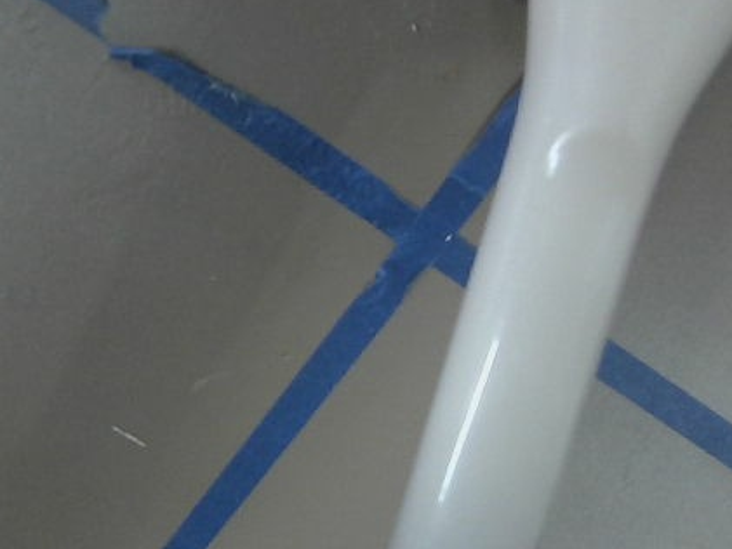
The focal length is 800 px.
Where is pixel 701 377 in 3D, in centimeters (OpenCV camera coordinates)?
(8.4, 2.6, 19.9)

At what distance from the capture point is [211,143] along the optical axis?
181 mm

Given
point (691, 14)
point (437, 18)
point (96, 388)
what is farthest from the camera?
point (96, 388)

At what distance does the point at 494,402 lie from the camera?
12.5cm

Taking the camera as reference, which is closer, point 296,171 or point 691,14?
point 691,14

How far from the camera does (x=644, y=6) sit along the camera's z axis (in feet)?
0.371

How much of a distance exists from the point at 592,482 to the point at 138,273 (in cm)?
12.9

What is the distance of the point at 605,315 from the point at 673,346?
81mm

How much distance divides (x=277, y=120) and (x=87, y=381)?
8.4 centimetres

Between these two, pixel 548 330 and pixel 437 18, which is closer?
pixel 548 330

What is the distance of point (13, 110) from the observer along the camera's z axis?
7.10 inches

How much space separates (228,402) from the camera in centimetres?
20.6

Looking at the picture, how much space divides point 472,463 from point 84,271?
11.2cm

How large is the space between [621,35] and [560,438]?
0.201 ft

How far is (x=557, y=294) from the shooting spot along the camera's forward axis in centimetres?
12.2

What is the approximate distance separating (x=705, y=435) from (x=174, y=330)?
0.138 meters

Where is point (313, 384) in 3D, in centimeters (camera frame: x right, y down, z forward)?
(-1.3, 2.8, 20.3)

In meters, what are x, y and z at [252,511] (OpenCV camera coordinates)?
(-0.031, 0.065, 0.218)

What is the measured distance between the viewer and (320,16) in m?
0.170

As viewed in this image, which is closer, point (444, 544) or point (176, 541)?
point (444, 544)

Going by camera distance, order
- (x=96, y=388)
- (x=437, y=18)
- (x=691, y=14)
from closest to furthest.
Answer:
1. (x=691, y=14)
2. (x=437, y=18)
3. (x=96, y=388)

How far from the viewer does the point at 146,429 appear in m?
0.210

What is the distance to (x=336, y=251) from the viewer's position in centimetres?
18.9
